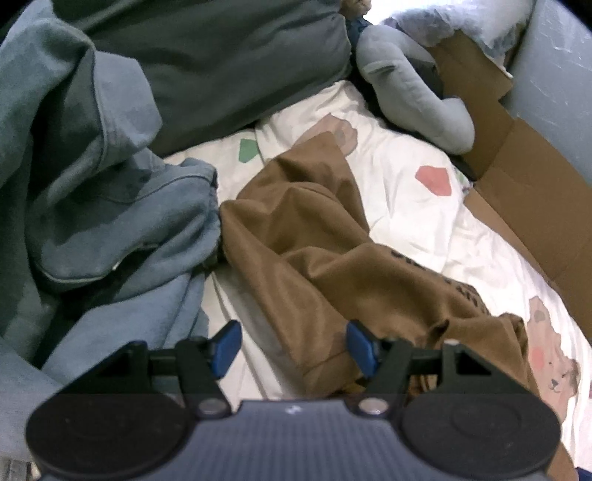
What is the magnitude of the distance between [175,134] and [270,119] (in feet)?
0.469

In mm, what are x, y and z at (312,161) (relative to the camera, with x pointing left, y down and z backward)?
(-18, -103, -278)

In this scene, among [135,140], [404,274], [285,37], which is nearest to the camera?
[135,140]

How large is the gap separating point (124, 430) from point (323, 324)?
147mm

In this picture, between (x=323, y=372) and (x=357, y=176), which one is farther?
(x=357, y=176)

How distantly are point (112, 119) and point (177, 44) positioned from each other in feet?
0.729

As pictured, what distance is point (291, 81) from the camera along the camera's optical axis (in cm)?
34.6

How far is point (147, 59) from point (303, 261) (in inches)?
11.81

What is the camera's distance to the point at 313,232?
236mm

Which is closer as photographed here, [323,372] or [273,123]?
[323,372]

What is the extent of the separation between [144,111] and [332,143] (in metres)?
0.225

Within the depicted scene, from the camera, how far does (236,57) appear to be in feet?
0.954

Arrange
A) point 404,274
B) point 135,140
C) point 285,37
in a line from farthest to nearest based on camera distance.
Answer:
point 285,37, point 404,274, point 135,140

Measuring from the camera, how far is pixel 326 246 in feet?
0.768

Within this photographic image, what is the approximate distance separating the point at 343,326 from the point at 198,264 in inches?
4.78

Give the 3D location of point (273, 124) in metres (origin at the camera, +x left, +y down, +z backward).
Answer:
(0.032, -0.198, -0.368)

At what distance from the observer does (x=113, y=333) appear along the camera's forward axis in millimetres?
112

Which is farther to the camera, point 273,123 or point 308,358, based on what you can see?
point 273,123

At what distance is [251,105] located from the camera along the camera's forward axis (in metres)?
0.341

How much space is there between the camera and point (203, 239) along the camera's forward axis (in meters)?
0.202

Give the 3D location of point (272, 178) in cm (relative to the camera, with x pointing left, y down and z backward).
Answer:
(2.4, -8.5, -28.3)

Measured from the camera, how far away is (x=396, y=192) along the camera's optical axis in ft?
1.143

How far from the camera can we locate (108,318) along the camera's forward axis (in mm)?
122
